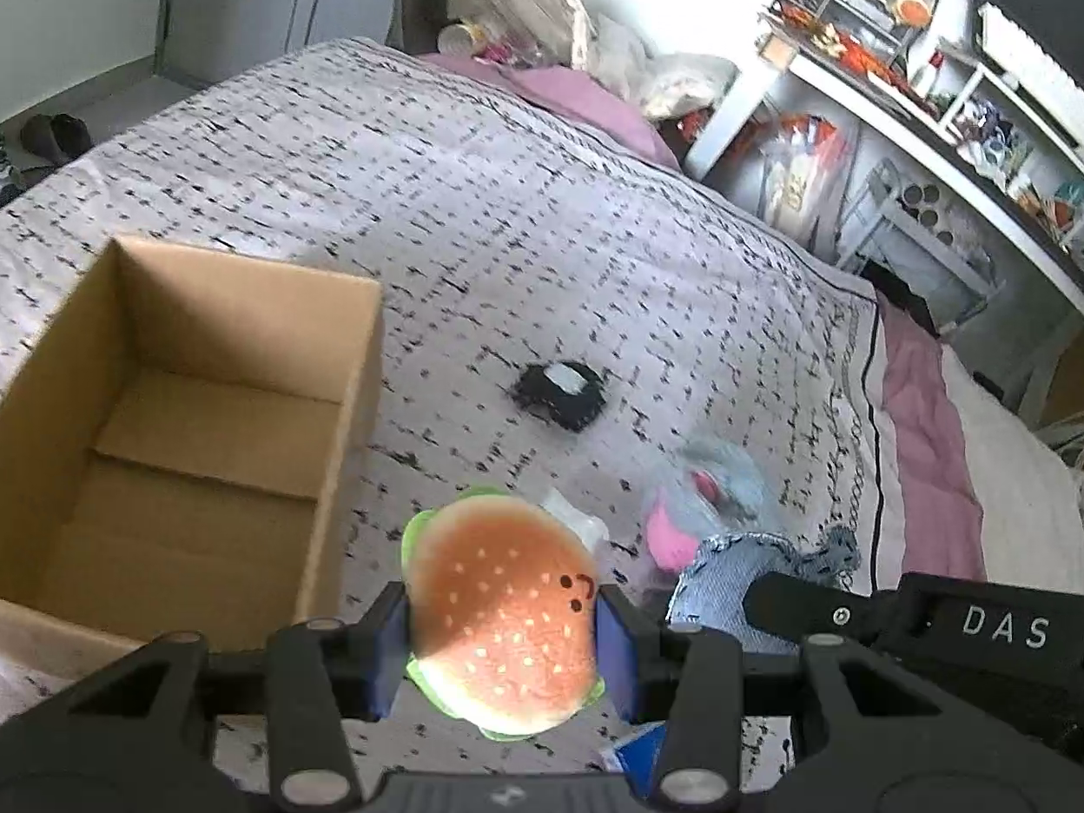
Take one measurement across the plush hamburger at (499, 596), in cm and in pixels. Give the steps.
True size ≈ 5.4 cm
Edges: (498, 495), (502, 734)
Size in the image = √((502 - 498)² + (734 - 495)²) = 239 px
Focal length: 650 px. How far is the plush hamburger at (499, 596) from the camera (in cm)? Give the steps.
Distance from the camera = focal length · true size / size in the image = 650 · 5.4 / 239 = 14.7 cm
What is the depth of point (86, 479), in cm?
28.7
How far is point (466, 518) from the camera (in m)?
0.143
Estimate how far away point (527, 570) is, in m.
0.137
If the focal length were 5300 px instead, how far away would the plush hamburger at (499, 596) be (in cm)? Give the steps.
Distance from the camera = focal length · true size / size in the image = 5300 · 5.4 / 239 = 119.7 cm
